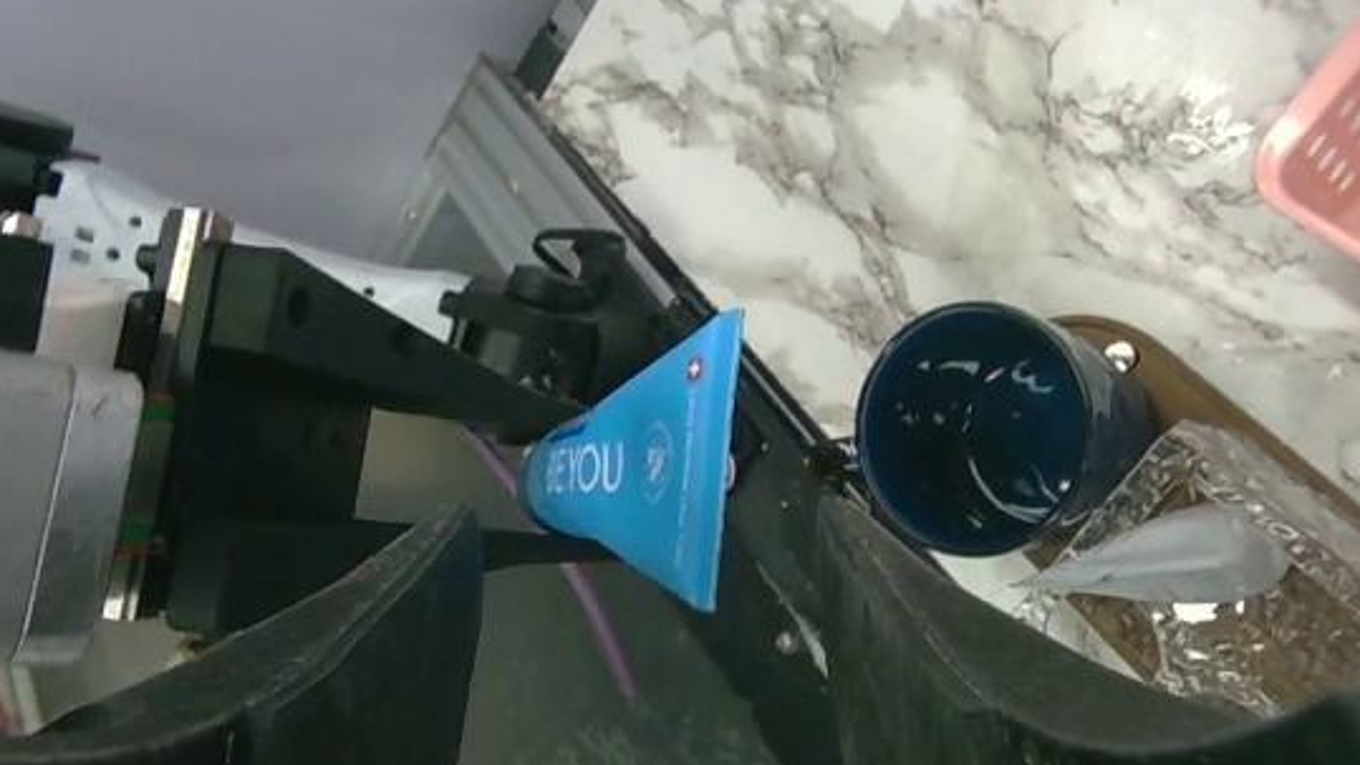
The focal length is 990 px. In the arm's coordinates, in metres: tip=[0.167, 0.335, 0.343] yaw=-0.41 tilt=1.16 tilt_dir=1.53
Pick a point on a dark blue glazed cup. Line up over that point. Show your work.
Dark blue glazed cup: pixel (1000, 427)
Spot straight below the gripper: (700, 516)
Gap right in the picture ≈ -0.069 m, ignoring height (the point only appears right of the landing spot because of the viewpoint)
Gap up in the picture ≈ 0.041 m
Picture right, in the arm's axes = (cos(yaw), sin(yaw)) = (cos(-0.41), sin(-0.41)) = (0.917, -0.399)
Picture up, in the arm's axes = (-sin(yaw), cos(yaw)) = (0.399, 0.917)
Move = gap right · picture right + gap up · picture up = -0.069 · (0.917, -0.399) + 0.041 · (0.399, 0.917) = (-0.047, 0.065) m
New position = tip + move = (0.167, 0.335) + (-0.047, 0.065) = (0.120, 0.400) m
Length of the move = √((-0.047)² + 0.065²) = 0.080 m
Already lined up (within 0.02 m)? 0.080 ≥ 0.02, so no
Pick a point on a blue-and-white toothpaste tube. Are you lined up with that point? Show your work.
Blue-and-white toothpaste tube: pixel (632, 478)
Spot straight below the gripper: (700, 516)
Gap right in the picture ≈ -0.026 m
Gap up in the picture ≈ 0.007 m
Picture right, in the arm's axes = (cos(yaw), sin(yaw)) = (cos(-0.41), sin(-0.41)) = (0.917, -0.399)
Picture up, in the arm's axes = (-sin(yaw), cos(yaw)) = (0.399, 0.917)
Move = gap right · picture right + gap up · picture up = -0.026 · (0.917, -0.399) + 0.007 · (0.399, 0.917) = (-0.021, 0.017) m
New position = tip + move = (0.167, 0.335) + (-0.021, 0.017) = (0.146, 0.352) m
Length of the move = √((-0.021)² + 0.017²) = 0.027 m
Lined up (within 0.02 m)? 0.027 ≥ 0.02, so no
